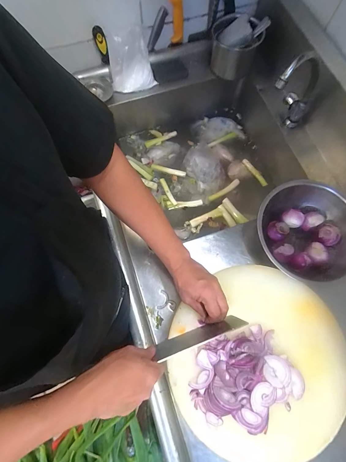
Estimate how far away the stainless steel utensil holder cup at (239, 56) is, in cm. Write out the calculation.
Edges: (236, 13), (236, 81)
Physical span ~ 20.6 cm
Apparent span = 81 - 13 = 68 px
Focal length ~ 230 px
Distance from the camera = focal length * physical span / apparent span = 230 * 20.6 / 68 = 69.7 cm
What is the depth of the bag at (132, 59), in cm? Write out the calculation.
Edges: (120, 31), (136, 92)
Physical span ~ 18.2 cm
Apparent span = sqrt((136 - 120)**2 + (92 - 31)**2) = 63 px
Distance from the camera = focal length * physical span / apparent span = 230 * 18.2 / 63 = 66.4 cm
